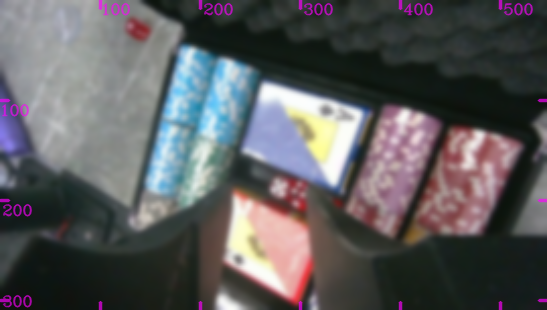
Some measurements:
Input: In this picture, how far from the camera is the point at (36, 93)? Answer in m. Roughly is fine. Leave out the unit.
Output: 0.41
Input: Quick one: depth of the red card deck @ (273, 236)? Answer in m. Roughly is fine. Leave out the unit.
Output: 0.23
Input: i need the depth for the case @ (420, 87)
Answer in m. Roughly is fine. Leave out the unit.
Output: 0.18
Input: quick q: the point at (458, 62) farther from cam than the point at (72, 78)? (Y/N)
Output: N.
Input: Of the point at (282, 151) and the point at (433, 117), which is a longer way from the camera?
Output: point at (282, 151)
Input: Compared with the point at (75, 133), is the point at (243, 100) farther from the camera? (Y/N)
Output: N.
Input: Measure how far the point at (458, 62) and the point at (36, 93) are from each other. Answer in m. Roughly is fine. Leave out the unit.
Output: 0.53
